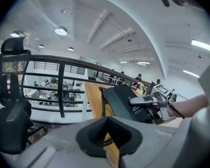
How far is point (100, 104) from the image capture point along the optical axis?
274 millimetres

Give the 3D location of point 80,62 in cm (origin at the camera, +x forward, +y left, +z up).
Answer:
(63.8, 30.3, 27.6)

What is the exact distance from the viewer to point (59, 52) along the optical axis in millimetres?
4567

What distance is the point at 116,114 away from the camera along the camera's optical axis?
0.516ft

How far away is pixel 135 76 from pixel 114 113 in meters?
6.533

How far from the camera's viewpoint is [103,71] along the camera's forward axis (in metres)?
0.814

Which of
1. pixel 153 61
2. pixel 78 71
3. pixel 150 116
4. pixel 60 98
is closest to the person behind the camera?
pixel 150 116

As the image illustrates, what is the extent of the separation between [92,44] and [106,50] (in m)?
1.850

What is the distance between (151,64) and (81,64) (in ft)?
21.801

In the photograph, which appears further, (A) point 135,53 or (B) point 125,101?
(A) point 135,53

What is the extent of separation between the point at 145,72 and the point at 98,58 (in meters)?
5.673

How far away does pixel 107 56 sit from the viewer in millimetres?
7081

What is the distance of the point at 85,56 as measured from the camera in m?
6.047

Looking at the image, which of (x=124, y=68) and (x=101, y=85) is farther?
(x=124, y=68)

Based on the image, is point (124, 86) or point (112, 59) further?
point (112, 59)

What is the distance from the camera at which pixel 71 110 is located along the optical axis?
84.2 centimetres

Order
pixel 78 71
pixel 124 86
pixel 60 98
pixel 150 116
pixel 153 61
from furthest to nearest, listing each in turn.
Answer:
1. pixel 78 71
2. pixel 153 61
3. pixel 60 98
4. pixel 124 86
5. pixel 150 116

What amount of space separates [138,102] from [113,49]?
6.633m

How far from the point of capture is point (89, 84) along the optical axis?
593 millimetres

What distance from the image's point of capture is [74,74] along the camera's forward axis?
568.2cm

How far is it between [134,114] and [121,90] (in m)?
0.103

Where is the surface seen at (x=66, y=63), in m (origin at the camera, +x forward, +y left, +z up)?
(0.569, 0.461, 0.252)

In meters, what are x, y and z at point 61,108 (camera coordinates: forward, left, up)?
(0.657, 0.661, -0.371)
